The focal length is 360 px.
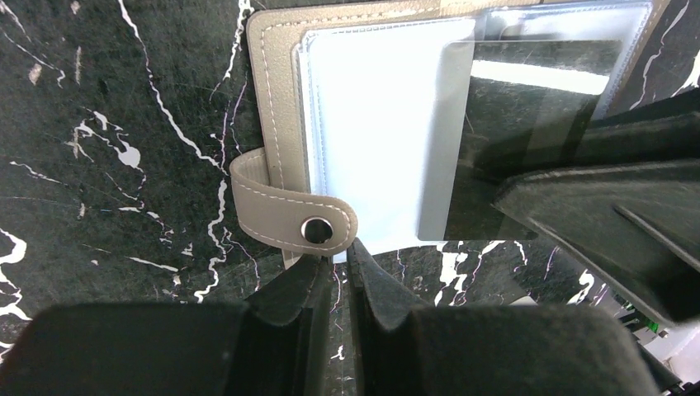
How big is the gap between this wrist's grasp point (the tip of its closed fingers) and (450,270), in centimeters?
8.8

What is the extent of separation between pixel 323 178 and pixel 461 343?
99 mm

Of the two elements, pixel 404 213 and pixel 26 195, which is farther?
pixel 404 213

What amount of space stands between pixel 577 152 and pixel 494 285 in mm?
129

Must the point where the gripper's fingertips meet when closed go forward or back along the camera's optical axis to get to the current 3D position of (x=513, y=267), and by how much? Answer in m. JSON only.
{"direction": "forward", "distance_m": 0.082}

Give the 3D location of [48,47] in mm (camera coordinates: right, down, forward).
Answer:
(-70, -37, 84)

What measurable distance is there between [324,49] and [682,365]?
0.869 meters

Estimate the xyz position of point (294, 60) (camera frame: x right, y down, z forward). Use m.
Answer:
(-0.014, -0.041, 0.103)

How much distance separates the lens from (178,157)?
111 millimetres

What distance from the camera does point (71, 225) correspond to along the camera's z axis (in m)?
0.110

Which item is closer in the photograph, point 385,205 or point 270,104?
point 270,104

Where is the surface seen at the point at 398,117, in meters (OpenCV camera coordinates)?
(0.018, -0.028, 0.119)

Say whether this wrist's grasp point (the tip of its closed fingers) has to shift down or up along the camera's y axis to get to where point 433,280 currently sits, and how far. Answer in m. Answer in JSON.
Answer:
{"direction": "down", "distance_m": 0.028}

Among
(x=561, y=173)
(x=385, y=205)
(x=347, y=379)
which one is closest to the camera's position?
(x=561, y=173)

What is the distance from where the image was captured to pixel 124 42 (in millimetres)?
89

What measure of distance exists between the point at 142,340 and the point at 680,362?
0.880m

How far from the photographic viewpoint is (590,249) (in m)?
0.131

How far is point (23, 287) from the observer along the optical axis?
0.116m

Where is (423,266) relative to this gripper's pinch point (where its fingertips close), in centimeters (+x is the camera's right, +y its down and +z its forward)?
(4.6, 1.7, 4.4)

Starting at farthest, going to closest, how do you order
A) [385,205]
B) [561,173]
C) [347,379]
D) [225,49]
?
[347,379] > [385,205] > [561,173] > [225,49]

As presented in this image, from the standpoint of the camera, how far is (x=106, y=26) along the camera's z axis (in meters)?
0.086

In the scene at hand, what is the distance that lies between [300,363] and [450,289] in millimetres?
174

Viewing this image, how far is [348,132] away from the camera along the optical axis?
0.119 meters

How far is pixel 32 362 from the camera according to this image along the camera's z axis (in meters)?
0.031

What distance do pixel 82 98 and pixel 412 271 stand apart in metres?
0.159

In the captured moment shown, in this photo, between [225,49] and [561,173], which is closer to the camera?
[225,49]

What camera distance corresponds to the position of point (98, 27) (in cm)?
8.5
